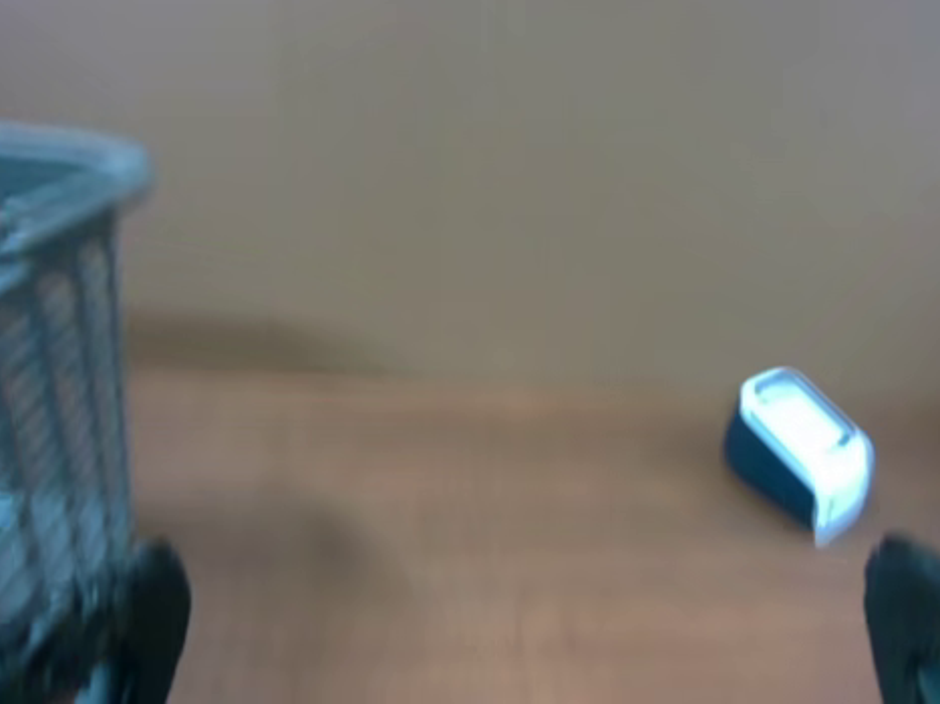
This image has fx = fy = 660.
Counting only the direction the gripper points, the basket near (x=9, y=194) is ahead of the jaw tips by 294 mm.
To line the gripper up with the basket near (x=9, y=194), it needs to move 294 mm left.
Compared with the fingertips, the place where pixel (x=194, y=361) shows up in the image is higher.
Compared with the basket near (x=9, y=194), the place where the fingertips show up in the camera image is lower.
